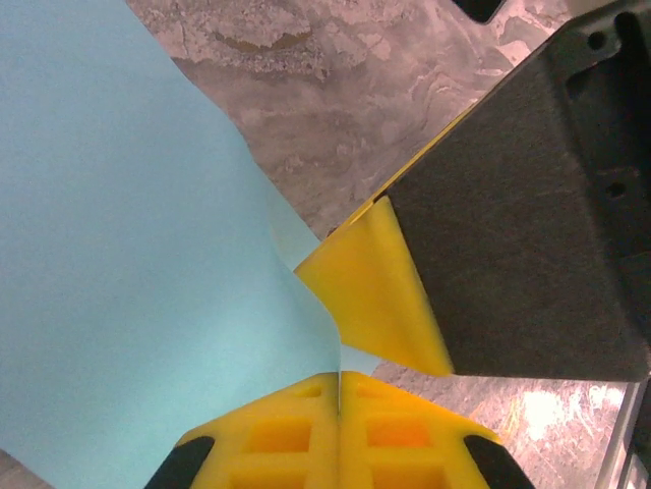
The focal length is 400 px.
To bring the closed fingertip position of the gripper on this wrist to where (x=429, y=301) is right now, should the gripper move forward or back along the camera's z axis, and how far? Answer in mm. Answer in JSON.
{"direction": "back", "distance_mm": 20}

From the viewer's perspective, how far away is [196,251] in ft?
0.397

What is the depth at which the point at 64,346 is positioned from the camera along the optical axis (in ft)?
0.329

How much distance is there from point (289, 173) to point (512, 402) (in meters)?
0.150

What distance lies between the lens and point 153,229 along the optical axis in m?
0.115

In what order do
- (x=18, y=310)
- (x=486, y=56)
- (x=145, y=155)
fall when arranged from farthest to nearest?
(x=486, y=56) → (x=145, y=155) → (x=18, y=310)

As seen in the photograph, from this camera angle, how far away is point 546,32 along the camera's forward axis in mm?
253

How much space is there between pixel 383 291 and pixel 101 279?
7.8cm

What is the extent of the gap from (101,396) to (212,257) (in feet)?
0.155

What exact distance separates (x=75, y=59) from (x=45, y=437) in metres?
0.099

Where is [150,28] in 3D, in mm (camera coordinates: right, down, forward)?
(-56, -67, 122)

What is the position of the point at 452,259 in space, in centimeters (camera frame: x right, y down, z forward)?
(2.2, 0.3, 7.1)

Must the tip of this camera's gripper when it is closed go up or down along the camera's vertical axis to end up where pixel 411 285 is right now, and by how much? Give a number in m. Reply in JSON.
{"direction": "up", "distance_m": 0.028}

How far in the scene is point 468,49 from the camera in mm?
206

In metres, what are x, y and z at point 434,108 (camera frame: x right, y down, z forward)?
(0.049, -0.064, 0.186)

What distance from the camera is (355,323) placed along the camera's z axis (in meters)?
0.085

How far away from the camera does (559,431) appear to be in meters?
0.205

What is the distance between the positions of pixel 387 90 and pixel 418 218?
0.389ft

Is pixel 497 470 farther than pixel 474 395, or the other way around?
pixel 474 395

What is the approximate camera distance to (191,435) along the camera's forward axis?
6.4 centimetres

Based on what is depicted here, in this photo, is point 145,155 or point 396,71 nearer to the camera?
point 145,155

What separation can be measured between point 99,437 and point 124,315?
3.1 cm

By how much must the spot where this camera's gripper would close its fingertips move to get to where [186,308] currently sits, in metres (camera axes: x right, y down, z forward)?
(-0.044, -0.016, 0.025)

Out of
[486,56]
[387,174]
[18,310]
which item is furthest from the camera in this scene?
[486,56]

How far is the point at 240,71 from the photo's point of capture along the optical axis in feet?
0.448

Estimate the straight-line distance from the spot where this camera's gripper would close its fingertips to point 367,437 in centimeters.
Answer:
2.7
